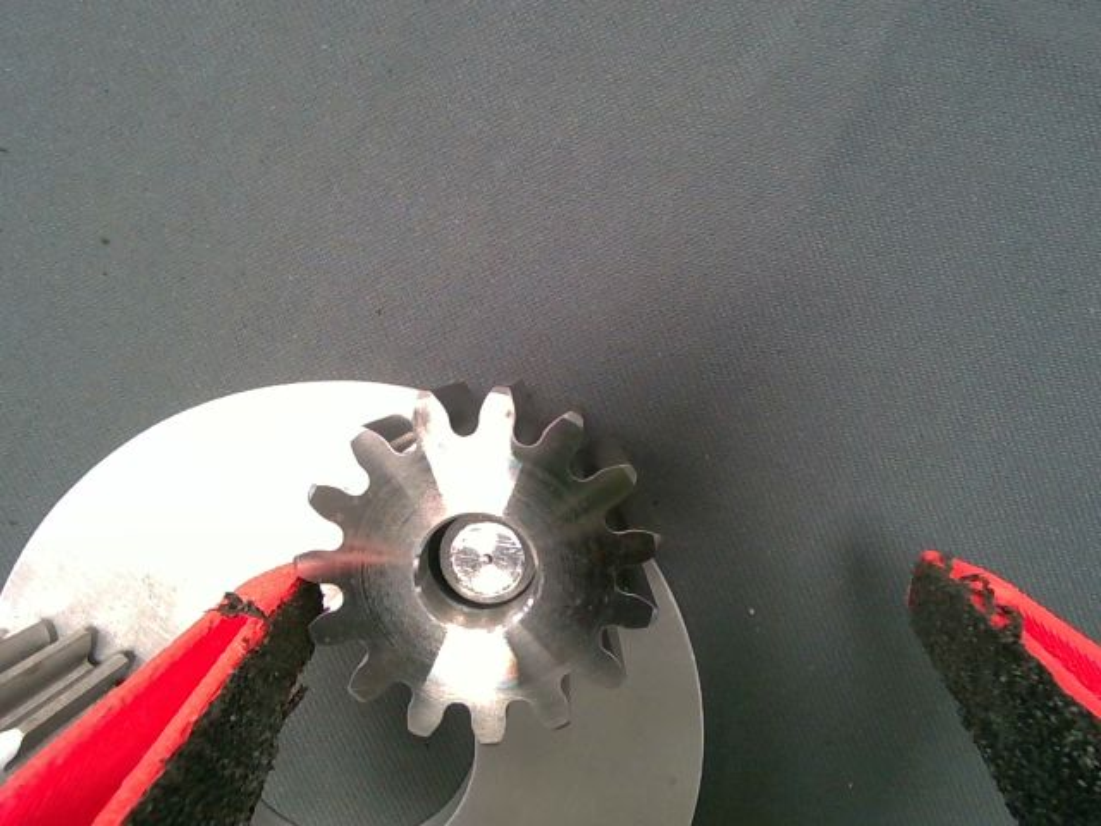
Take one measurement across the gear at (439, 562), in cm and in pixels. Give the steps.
True span: about 4.5 cm
Opposite edges: (300, 556), (642, 572)
Span in the image = sqrt((642 - 300)^2 + (572 - 556)^2) = 342 px
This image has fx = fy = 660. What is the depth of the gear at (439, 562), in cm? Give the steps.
Distance from the camera = focal length * true span / span in the image = 660 * 4.5 / 342 = 8.7 cm
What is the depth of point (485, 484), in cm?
8.3
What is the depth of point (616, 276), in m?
0.127
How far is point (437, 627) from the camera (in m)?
0.087
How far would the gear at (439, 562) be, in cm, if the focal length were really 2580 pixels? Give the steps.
Distance from the camera = focal length * true span / span in the image = 2580 * 4.5 / 342 = 33.9 cm
